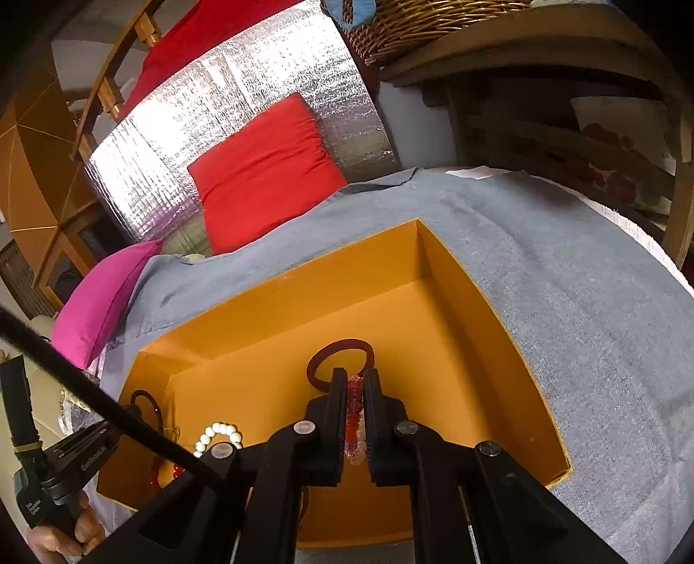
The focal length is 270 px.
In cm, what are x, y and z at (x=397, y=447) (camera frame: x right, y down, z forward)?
(1.4, 4.4, 7.5)

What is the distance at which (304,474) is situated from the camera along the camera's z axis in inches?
2.63

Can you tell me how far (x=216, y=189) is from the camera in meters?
0.64

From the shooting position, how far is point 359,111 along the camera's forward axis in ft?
2.11

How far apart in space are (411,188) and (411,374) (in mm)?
342

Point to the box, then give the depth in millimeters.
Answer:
(473, 325), 152 millimeters

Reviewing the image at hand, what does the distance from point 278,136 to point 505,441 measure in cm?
76.9

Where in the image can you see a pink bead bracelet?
(354,416)

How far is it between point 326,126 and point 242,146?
0.26m

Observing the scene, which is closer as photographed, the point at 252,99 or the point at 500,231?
the point at 500,231

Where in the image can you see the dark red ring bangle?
(340, 360)

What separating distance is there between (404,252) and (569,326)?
0.15 meters

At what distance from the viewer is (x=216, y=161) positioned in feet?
2.06

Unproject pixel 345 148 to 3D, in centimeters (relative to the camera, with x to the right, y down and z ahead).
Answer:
(-2.0, -49.1, 72.8)

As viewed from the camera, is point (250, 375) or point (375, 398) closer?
point (375, 398)

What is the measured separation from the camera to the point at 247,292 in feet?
0.75

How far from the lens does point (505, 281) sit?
0.639ft

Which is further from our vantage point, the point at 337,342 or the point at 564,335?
the point at 337,342

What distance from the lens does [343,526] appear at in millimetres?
118

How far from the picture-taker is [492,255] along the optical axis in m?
0.22
